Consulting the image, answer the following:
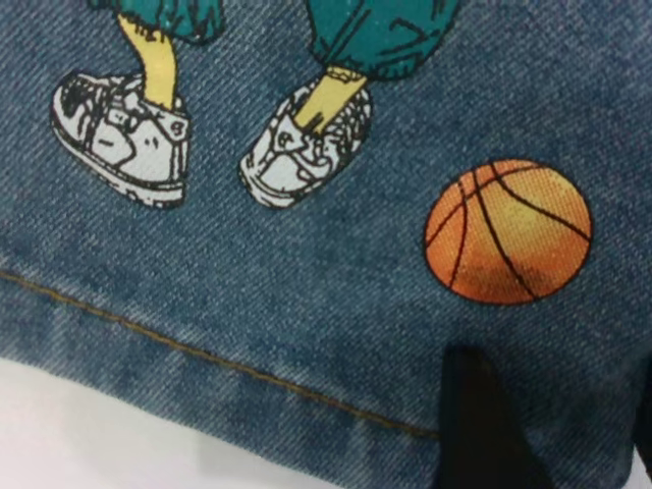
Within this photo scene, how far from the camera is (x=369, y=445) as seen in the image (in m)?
0.123

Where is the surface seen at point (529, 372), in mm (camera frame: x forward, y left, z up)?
(117, -37, -23)

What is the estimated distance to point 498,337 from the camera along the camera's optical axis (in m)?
0.116

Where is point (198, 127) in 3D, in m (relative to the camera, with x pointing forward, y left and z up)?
(0.111, 0.024, 0.022)

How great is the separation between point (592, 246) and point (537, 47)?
0.036 metres

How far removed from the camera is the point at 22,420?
13.6 cm

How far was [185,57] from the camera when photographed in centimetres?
10.9

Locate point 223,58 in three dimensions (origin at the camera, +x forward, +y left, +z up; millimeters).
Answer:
(109, 19, 33)

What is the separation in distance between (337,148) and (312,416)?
0.052 metres

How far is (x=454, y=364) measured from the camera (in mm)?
115

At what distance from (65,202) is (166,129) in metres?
0.024

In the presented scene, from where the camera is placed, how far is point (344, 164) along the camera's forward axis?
0.363 feet

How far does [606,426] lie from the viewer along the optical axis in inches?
4.66

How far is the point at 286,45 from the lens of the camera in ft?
0.352

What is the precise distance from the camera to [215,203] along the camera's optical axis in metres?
0.115

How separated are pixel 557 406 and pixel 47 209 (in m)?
0.102

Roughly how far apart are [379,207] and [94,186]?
5.3cm

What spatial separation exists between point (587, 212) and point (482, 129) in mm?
23
